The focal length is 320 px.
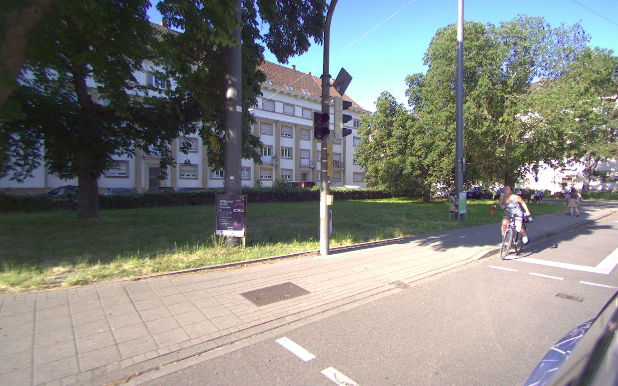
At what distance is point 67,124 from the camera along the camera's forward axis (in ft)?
39.6

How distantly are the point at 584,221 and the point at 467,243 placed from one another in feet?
32.5

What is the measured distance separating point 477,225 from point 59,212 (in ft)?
60.7

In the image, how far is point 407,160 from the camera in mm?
24595

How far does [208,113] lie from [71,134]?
6711 mm

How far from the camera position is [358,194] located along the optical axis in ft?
107

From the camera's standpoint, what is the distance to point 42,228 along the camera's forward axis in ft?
32.1

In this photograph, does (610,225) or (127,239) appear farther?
(610,225)

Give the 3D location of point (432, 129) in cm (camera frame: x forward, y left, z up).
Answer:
(2923, -1166, 528)

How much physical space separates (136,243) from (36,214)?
38.6ft

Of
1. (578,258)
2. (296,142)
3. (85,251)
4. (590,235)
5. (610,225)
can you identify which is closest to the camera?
(85,251)

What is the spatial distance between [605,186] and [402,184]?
43.9m

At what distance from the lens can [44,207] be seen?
1600 centimetres

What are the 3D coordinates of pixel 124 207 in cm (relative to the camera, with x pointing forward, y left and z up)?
(1841, 1037, -101)

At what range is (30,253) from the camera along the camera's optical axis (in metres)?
6.12

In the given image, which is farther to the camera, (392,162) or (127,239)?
(392,162)

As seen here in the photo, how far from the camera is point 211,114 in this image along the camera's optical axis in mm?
9475

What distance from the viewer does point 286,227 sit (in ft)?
32.4

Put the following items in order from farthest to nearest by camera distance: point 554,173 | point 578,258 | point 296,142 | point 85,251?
1. point 554,173
2. point 296,142
3. point 578,258
4. point 85,251

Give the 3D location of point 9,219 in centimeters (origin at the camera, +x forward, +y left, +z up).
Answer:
(1228, 1135, -113)

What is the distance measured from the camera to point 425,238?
8.63 meters

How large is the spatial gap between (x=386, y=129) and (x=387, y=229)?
20.2m

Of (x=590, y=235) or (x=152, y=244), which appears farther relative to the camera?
(x=590, y=235)
